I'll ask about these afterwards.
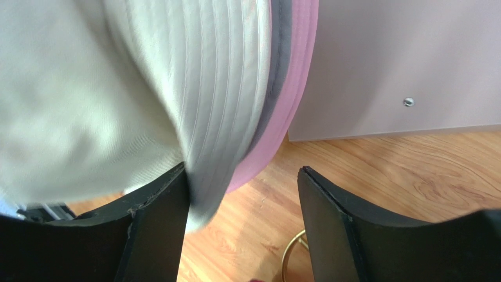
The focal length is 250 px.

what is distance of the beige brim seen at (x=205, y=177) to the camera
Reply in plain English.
Somewhere near 133 millimeters.
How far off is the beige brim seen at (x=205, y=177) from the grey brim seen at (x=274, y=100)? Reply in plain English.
Close to 53 millimeters.
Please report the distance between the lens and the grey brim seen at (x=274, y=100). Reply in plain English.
The depth is 123 millimeters.
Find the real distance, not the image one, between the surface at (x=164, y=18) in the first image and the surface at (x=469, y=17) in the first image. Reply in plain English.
About 238 millimeters, straight-line.
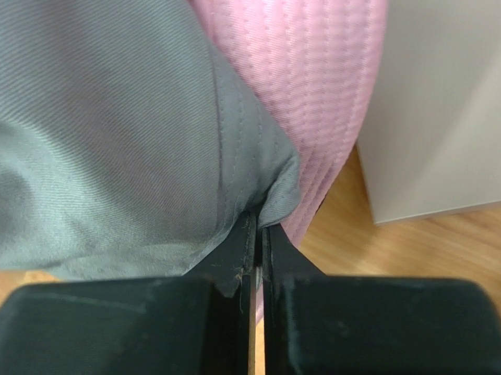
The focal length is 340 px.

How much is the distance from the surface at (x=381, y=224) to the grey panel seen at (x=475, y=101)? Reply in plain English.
The distance is about 113 millimeters.
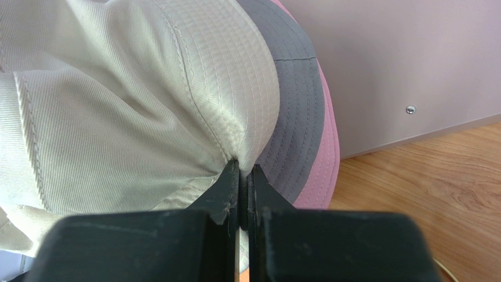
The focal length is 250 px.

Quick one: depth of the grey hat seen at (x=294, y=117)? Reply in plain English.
152 millimeters or so.
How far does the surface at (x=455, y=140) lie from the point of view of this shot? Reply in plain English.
It's about 236 millimeters away.
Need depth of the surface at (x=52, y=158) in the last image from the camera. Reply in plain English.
The depth is 109 millimeters.
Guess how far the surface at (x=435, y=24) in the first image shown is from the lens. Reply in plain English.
It's 209 millimeters away.
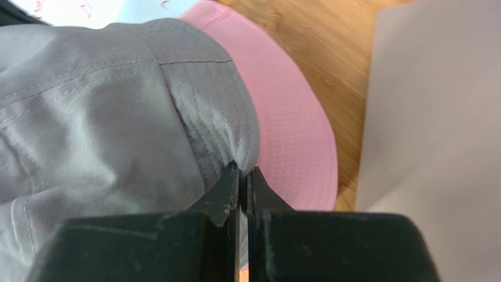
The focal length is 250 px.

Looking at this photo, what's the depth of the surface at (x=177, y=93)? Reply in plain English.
The surface at (x=177, y=93) sits about 149 millimeters away.
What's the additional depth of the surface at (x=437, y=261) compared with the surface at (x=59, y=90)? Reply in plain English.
The gap is 52 millimeters.
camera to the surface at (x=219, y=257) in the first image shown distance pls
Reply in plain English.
Estimated at 349 millimeters.
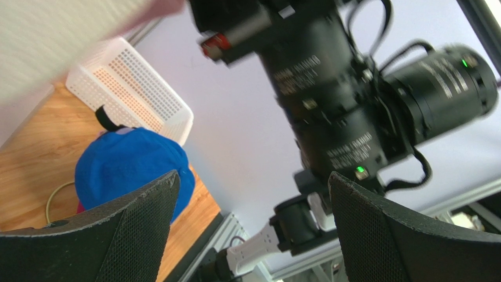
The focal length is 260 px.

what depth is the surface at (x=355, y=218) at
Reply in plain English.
I'd say 105 millimeters.
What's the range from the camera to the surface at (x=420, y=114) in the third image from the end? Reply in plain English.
Maybe 235 millimeters.
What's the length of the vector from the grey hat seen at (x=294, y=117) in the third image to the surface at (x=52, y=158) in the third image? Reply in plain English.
Somewhere around 123 millimeters.
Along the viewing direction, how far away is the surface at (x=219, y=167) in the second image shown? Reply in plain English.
About 128 millimeters from the camera.
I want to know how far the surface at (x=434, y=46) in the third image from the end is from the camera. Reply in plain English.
Somewhere near 232 millimeters.
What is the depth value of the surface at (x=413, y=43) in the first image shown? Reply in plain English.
It's about 216 millimeters away.
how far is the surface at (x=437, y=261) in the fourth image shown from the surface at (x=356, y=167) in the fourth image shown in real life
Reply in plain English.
92 millimeters or so.
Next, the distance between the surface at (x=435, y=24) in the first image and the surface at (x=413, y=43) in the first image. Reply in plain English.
About 21 millimeters, straight-line.
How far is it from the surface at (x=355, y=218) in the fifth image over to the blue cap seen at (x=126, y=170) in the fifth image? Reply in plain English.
Looks like 354 millimeters.
